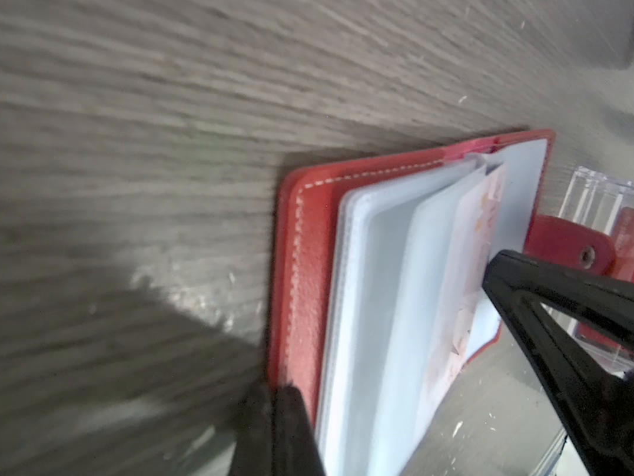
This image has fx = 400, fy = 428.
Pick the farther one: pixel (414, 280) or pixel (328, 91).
Of pixel (414, 280) and pixel (328, 91), the more remote from the camera is pixel (414, 280).
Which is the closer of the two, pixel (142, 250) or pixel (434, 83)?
Between pixel (142, 250) and pixel (434, 83), the one more in the foreground is pixel (142, 250).
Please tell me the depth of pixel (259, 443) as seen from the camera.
From the viewpoint of this photo, pixel (259, 443) is 7.8 centimetres away.
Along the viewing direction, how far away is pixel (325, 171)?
Pixel (325, 171) has a depth from the camera of 8.3 centimetres.
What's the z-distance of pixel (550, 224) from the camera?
From where the picture was taken, pixel (550, 224) is about 21.2 centimetres away.
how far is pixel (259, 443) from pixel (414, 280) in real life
From pixel (414, 280) to pixel (259, 443) it is 6.1 centimetres.
